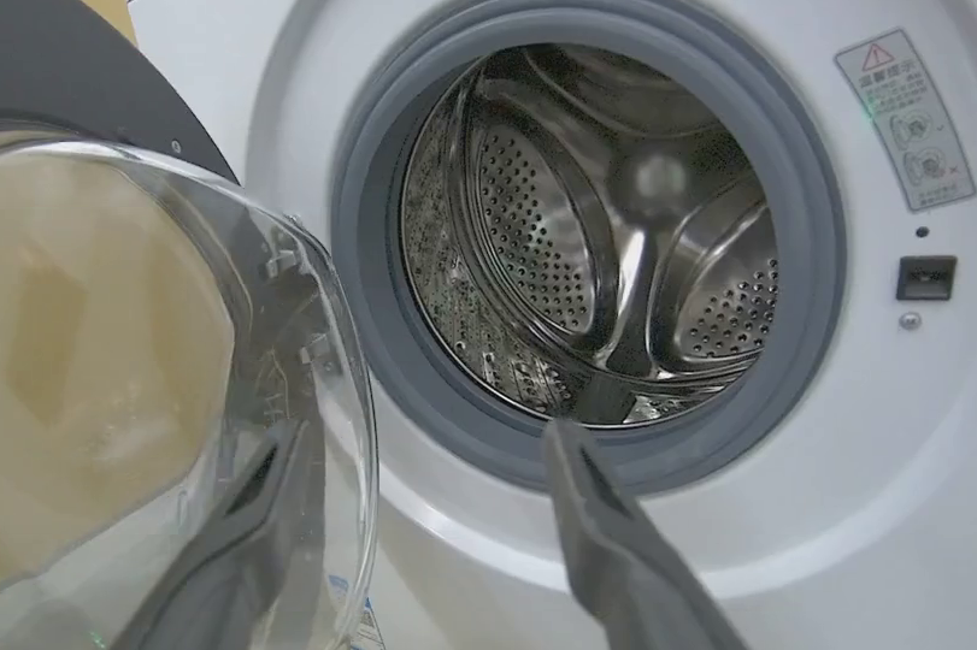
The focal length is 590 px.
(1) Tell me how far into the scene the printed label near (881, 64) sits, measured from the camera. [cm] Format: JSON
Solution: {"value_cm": 25.3}
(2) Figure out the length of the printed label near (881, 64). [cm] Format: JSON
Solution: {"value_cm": 8.2}
